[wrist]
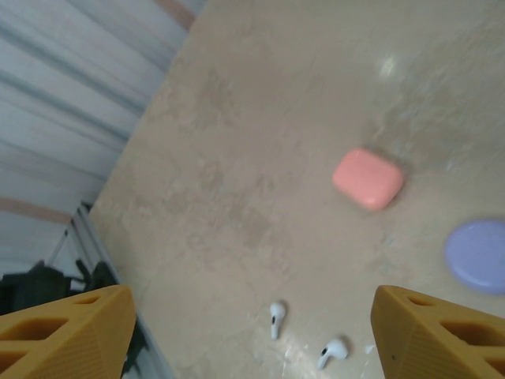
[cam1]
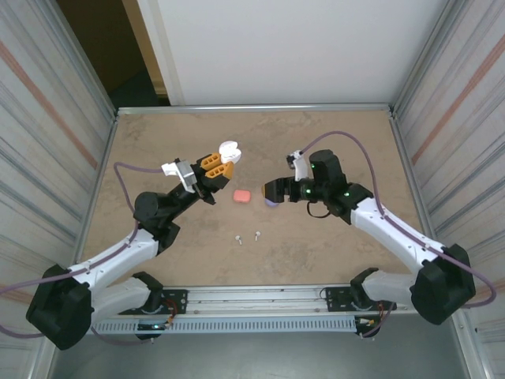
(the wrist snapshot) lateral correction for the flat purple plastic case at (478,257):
right
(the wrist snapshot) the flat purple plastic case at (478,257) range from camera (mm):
207
